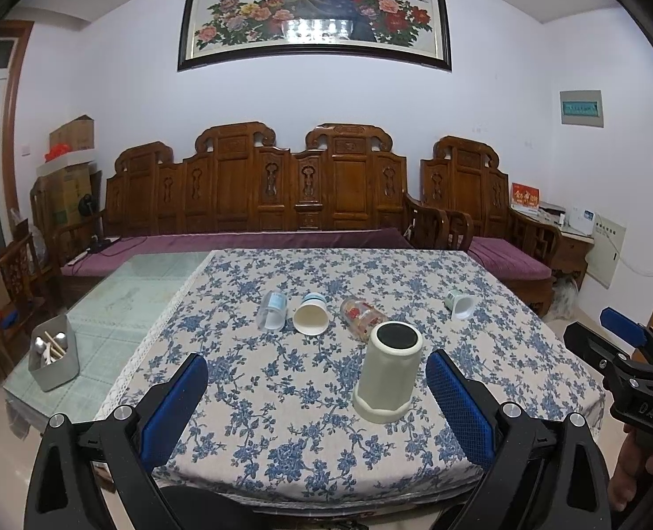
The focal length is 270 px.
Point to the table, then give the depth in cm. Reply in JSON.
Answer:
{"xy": [247, 419], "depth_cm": 33.8}

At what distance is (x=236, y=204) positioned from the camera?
1.577 metres

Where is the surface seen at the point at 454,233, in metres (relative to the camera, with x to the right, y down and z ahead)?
(0.617, -0.156, 1.208)

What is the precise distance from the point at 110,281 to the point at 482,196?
2.073 m

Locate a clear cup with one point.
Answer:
[273, 310]

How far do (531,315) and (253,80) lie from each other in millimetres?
1825

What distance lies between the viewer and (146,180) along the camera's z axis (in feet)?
4.955

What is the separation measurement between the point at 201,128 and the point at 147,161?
451 mm

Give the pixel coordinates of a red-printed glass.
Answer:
(361, 318)

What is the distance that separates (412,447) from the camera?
0.297 meters

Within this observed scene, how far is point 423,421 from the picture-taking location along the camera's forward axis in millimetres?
337

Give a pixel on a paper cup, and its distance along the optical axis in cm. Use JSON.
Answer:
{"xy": [312, 318], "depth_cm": 52.8}

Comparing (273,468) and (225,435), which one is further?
(225,435)

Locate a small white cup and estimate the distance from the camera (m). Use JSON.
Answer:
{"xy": [461, 303], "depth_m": 0.576}

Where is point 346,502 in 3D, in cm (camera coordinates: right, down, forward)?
(3.0, 31.8, 26.0)

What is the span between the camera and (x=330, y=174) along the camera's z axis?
1.562 metres

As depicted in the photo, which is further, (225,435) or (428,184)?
(428,184)

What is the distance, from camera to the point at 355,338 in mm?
525

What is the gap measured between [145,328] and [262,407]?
1.205 feet

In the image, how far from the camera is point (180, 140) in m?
1.488

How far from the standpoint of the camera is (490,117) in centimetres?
146.1
